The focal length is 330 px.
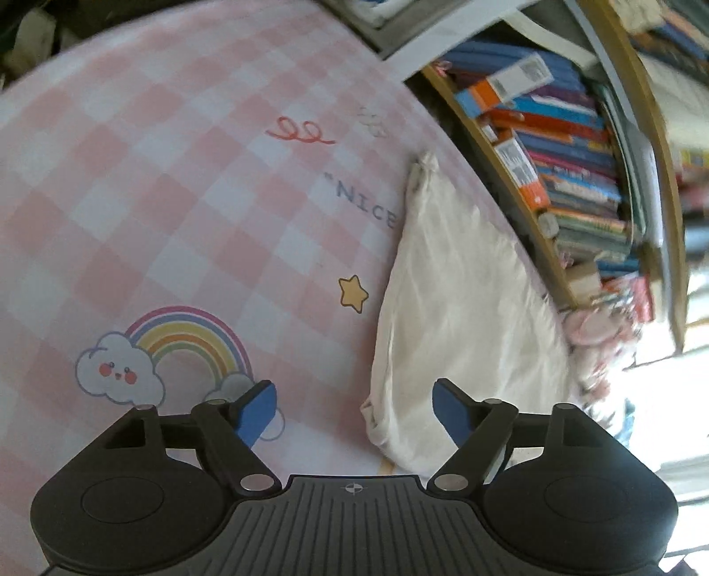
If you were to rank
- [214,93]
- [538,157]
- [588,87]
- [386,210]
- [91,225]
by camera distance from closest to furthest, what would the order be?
[91,225]
[214,93]
[386,210]
[588,87]
[538,157]

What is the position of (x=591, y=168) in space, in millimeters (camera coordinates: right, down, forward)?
(416, -243, 436)

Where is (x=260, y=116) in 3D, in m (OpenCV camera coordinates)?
(-0.065, -0.130, 0.194)

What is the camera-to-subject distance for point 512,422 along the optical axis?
8.4cm

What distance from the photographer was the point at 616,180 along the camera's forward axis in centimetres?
42.8

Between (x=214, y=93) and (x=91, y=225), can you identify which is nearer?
(x=91, y=225)

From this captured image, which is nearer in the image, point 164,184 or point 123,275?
point 123,275

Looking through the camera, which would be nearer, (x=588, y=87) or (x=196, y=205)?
(x=196, y=205)

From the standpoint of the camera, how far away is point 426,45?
32.0 centimetres

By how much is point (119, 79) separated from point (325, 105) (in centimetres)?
17.0

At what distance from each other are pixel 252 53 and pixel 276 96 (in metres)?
0.05

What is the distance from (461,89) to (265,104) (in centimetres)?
36.4

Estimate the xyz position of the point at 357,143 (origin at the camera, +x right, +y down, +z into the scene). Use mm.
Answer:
(2, -139, 260)

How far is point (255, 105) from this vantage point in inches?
7.60

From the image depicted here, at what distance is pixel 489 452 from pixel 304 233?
6.45 inches

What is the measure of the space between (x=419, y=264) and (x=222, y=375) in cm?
17.5

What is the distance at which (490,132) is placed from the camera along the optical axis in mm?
420

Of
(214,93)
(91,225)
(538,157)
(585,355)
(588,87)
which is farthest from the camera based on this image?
(585,355)

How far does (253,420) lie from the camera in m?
0.11

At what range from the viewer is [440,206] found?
1.011ft

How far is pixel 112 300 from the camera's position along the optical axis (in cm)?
11.5

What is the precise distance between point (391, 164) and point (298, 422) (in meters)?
0.24

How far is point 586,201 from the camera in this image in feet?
1.66
